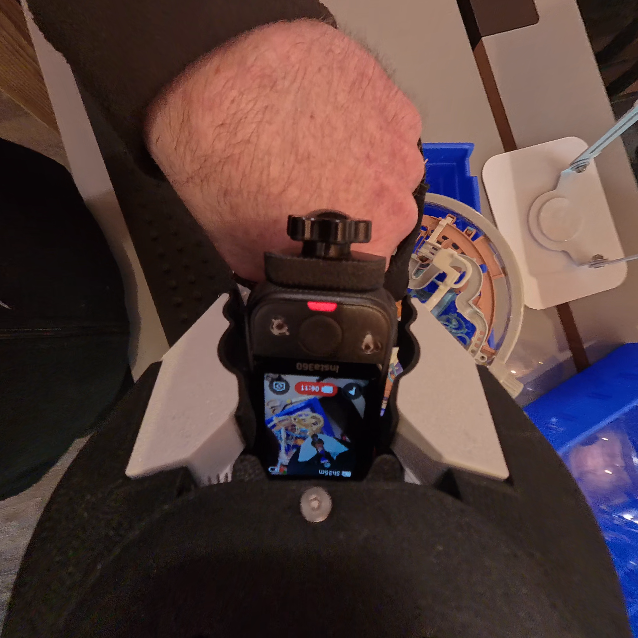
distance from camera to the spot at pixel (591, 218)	38.2 cm
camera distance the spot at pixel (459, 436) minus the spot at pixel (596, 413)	-22.1 cm
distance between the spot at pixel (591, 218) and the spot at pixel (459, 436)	50.6 cm
